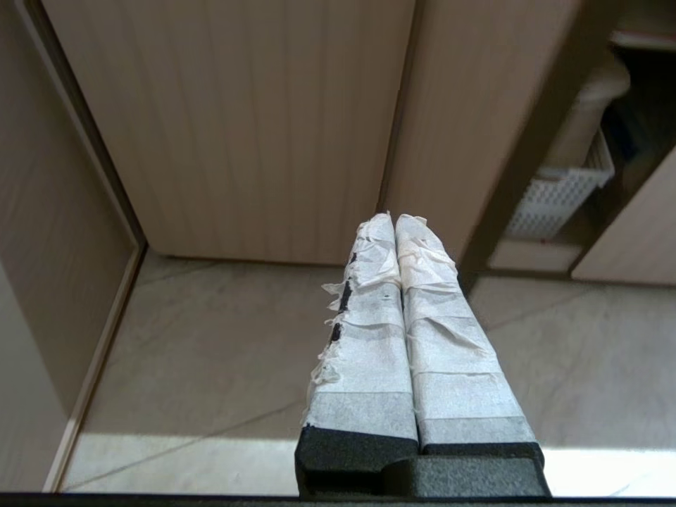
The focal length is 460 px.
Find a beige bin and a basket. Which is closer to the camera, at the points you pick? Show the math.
Beige bin: pixel (606, 85), depth ≈ 72.6 cm
Basket: pixel (560, 189), depth ≈ 83.9 cm
Comparison: 72.6 < 83.9
Closer to the camera: beige bin
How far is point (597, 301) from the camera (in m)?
0.983
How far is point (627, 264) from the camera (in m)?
0.913
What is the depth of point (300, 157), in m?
0.686
